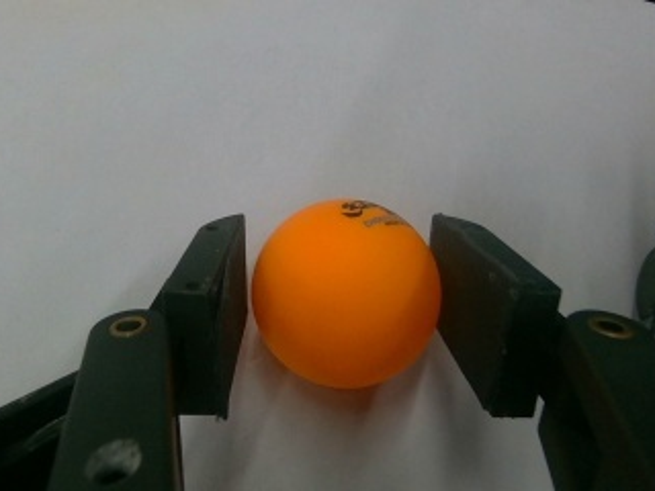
the surface at (29, 271) z-depth = 106 mm.
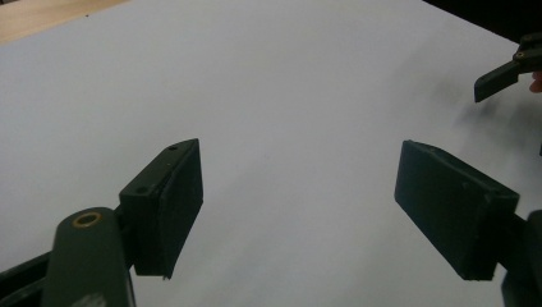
the surface at (389, 82) z-depth = 301 mm.
